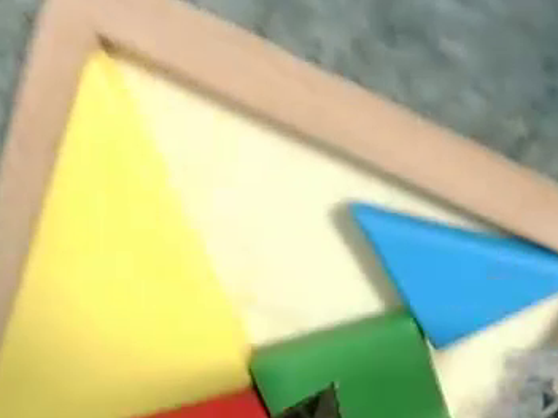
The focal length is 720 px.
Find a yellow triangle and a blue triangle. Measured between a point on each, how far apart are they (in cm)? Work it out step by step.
Yellow triangle: at (124, 329), depth ≈ 14.3 cm
Blue triangle: at (463, 280), depth ≈ 13.7 cm
Gap in the image plane ≈ 6.7 cm
Depth gap = 14.3 - 13.7 = 0.6 cm
Distance = sqrt(gap in the image plane^2 + depth gap^2) = sqrt(6.7^2 + 0.6^2) = 6.7 cm
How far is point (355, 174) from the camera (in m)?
0.133
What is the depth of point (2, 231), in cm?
13.5
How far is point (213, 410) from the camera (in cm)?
15.1
